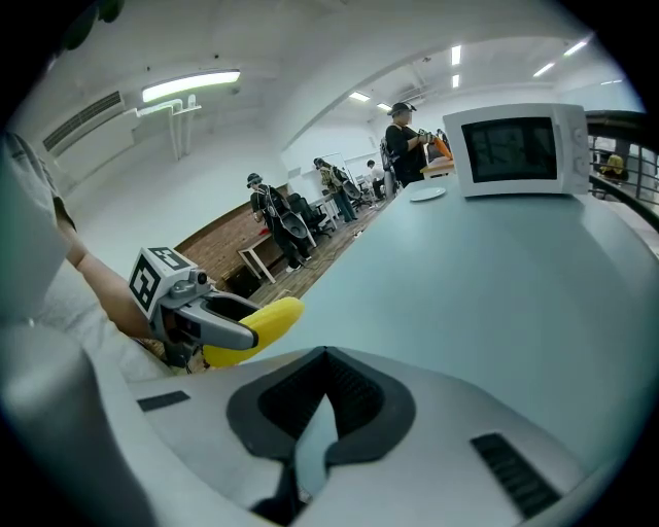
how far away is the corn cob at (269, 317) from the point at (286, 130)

Roughly 3.61 m.

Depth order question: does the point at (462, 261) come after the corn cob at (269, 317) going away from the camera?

Yes

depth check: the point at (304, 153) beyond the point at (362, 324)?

Yes

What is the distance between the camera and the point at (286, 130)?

The point at (286, 130) sits about 2.39 m away.

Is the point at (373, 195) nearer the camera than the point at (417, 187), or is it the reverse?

The point at (417, 187) is in front.

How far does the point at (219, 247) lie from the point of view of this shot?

Roughly 2.46 m from the viewpoint.

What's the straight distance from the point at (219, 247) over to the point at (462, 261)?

It comes to 3.15 m.

